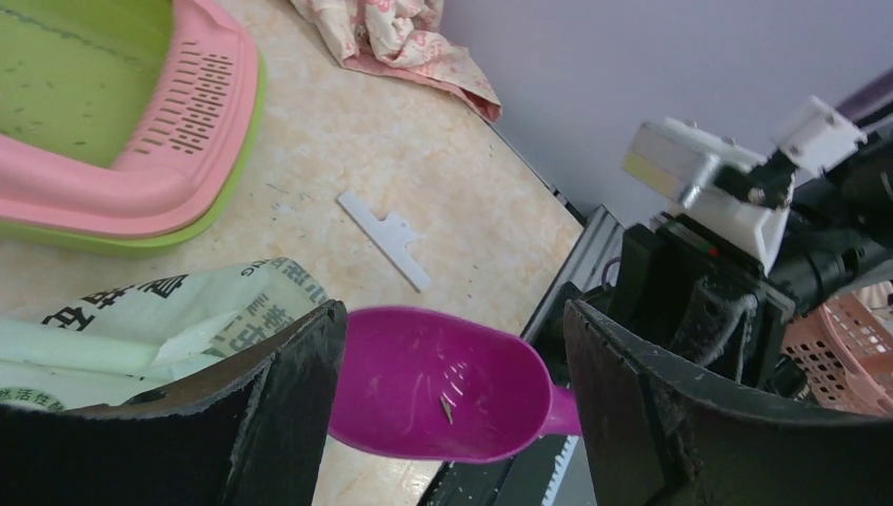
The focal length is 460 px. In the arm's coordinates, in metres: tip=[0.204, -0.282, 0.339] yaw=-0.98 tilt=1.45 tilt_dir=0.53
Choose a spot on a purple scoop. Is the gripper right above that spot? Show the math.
Purple scoop: pixel (448, 395)
Where the gripper would land: (388, 363)
Offset right in the picture ~ 0.032 m
Offset up in the picture ~ -0.007 m
Picture right, in the arm's axes = (cos(yaw), sin(yaw)) = (cos(-0.98), sin(-0.98)) = (0.557, -0.830)
Picture up, in the arm's axes = (-sin(yaw), cos(yaw)) = (0.830, 0.557)
Move = offset right * picture right + offset up * picture up = 0.032 * (0.557, -0.830) + (-0.007) * (0.830, 0.557) = (0.012, -0.030) m
Goal = tip + move = (0.204, -0.282) + (0.012, -0.030) = (0.216, -0.312) m
Distance to move = sqrt(0.012**2 + (-0.030)**2) = 0.032 m
Lined up (within 0.02 m)? 0.032 >= 0.02, so no
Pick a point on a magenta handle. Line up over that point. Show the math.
Magenta handle: pixel (562, 419)
Where the gripper would land: (388, 363)
Offset right in the picture ~ 0.093 m
Offset up in the picture ~ -0.013 m
Picture right, in the arm's axes = (cos(yaw), sin(yaw)) = (cos(-0.98), sin(-0.98)) = (0.557, -0.830)
Picture up, in the arm's axes = (-sin(yaw), cos(yaw)) = (0.830, 0.557)
Move = offset right * picture right + offset up * picture up = 0.093 * (0.557, -0.830) + (-0.013) * (0.830, 0.557) = (0.041, -0.084) m
Goal = tip + move = (0.204, -0.282) + (0.041, -0.084) = (0.245, -0.366) m
Distance to move = sqrt(0.041**2 + (-0.084)**2) = 0.093 m
Lined up before moving (within 0.02 m)? 0.093 >= 0.02, so no
